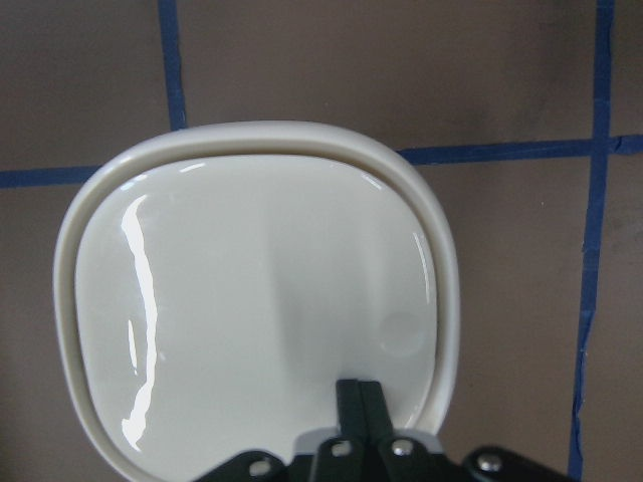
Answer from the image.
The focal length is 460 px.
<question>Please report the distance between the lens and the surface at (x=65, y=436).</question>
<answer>Around 30.0 cm.</answer>
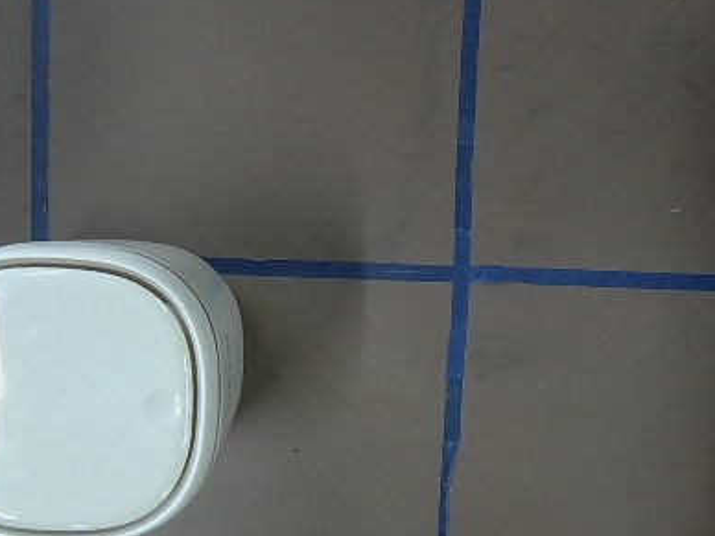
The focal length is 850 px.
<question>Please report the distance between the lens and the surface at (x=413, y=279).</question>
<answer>Around 49.9 cm.</answer>
